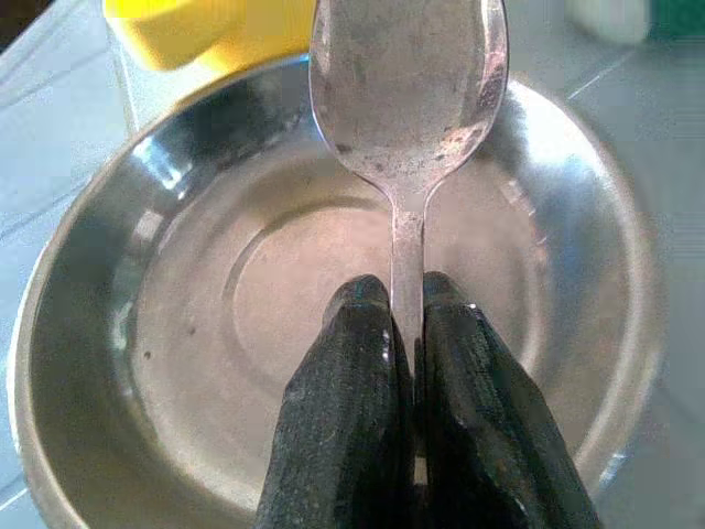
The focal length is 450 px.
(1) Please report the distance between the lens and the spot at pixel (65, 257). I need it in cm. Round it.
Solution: 15 centimetres
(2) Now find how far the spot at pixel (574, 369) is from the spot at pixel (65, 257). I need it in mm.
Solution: 155 millimetres
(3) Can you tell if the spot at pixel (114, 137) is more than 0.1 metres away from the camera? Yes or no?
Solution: Yes
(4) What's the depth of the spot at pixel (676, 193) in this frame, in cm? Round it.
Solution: 14 centimetres
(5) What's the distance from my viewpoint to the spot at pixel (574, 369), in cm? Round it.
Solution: 10 centimetres
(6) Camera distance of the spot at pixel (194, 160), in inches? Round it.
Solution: 7 inches
